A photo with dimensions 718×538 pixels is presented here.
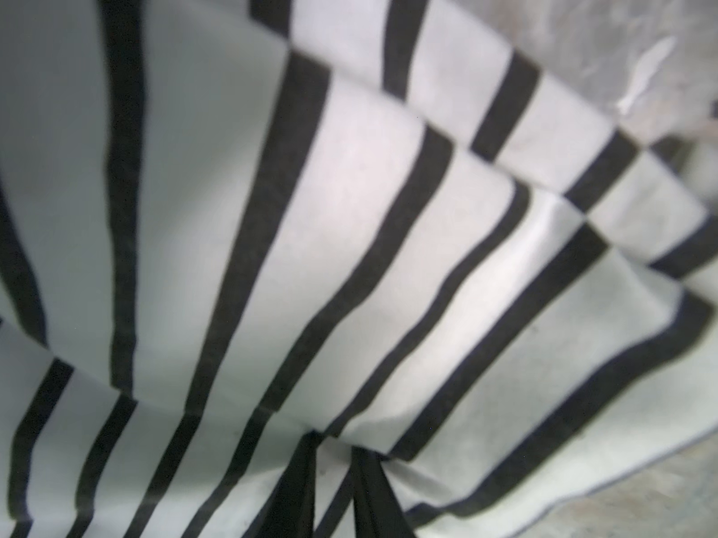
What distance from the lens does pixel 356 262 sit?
62 mm

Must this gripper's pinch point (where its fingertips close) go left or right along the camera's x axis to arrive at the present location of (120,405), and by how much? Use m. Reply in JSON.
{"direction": "left", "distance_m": 0.055}

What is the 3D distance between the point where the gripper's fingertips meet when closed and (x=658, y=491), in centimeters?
11.0

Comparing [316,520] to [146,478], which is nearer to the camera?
[316,520]

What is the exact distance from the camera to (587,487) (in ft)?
0.262

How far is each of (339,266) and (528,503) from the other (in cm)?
7.9

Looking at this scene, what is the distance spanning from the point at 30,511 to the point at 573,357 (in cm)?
15.0

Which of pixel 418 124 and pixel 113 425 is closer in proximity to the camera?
pixel 418 124

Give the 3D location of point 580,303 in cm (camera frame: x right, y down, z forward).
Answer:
(4.7, 0.7, 6.9)

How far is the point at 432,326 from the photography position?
7.1 cm

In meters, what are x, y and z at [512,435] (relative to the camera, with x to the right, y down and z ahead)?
(0.037, 0.038, 0.076)

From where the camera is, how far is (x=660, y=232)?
6.6 centimetres

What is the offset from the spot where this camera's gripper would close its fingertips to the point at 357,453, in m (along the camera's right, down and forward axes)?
(0.007, -0.006, -0.016)

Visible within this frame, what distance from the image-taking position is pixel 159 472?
0.081 m

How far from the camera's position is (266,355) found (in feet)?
0.227

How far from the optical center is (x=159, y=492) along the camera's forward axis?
83mm

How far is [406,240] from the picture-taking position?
0.062 m

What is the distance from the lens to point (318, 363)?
0.072 meters

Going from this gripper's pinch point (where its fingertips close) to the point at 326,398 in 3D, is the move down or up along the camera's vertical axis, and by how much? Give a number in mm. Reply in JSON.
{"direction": "up", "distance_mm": 21}

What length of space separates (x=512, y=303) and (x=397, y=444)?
0.043 m

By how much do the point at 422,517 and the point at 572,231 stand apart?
0.080 meters

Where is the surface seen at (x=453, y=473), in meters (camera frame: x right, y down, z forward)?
(0.024, 0.049, 0.079)

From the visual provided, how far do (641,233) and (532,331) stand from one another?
0.090 feet

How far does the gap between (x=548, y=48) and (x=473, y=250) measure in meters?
0.036
